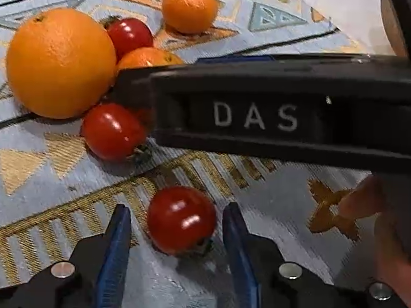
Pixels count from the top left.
- breadth of the small red tomato at pixel (181, 219): 2.9 centimeters
- viewer distance to the small red tomato at pixel (181, 219): 11.7 centimeters
